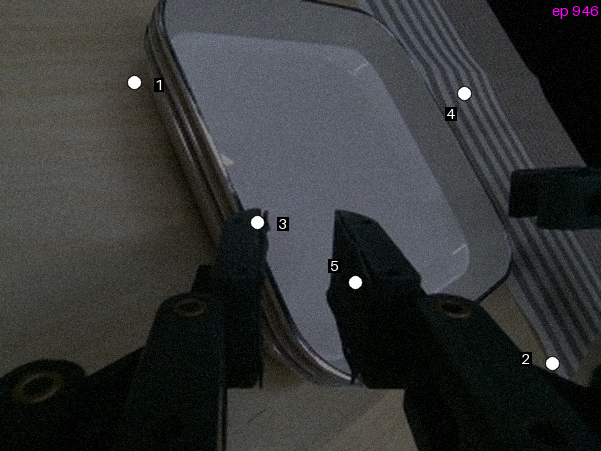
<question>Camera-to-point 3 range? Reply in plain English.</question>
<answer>The depth of point 3 is 95mm.</answer>
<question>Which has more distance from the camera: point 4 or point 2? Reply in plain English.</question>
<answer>In terms of distance to the camera, between point 2 and point 4 the larger belongs to point 4.</answer>
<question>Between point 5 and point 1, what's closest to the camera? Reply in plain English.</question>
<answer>Measured from the camera, the closer of point 5 and point 1 is point 5.</answer>
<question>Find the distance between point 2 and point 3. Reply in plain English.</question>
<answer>The distance separating point 2 and point 3 is roughly 246mm.</answer>
